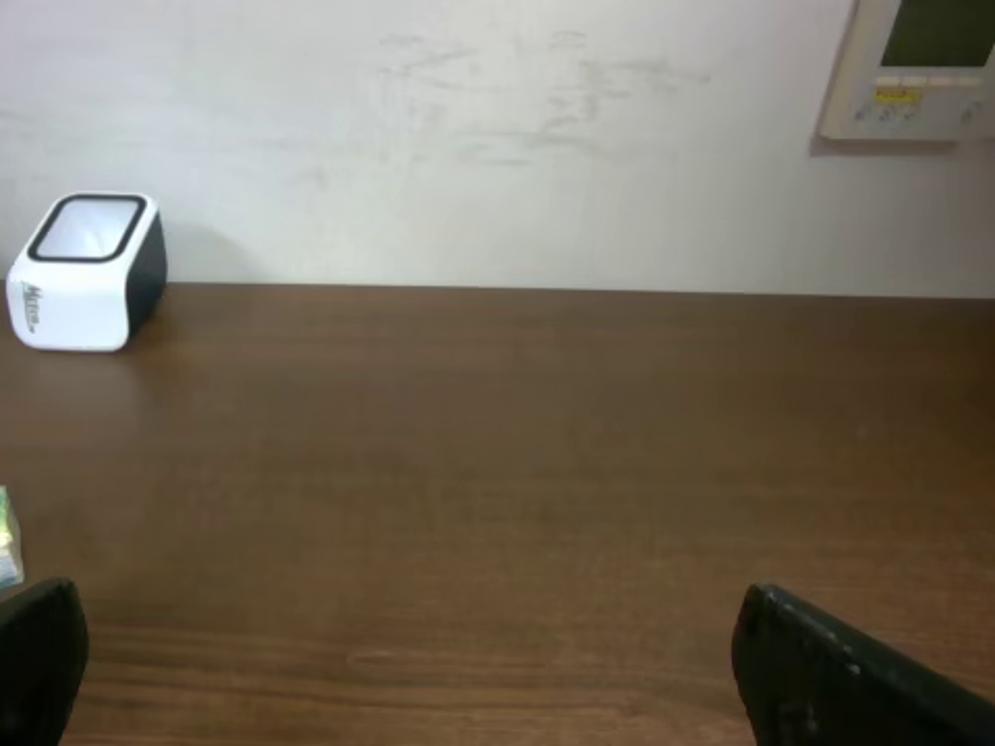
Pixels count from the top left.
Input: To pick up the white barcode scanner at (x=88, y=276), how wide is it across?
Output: About 0.115 metres across.
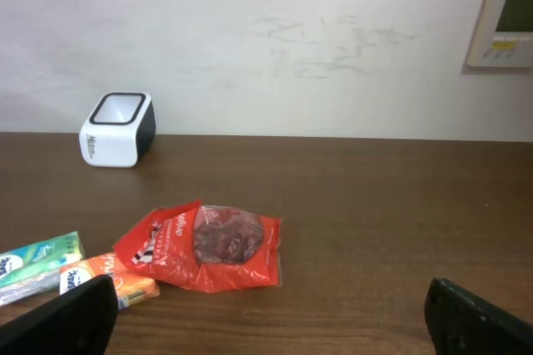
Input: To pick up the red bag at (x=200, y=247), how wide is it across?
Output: About 0.084 metres across.
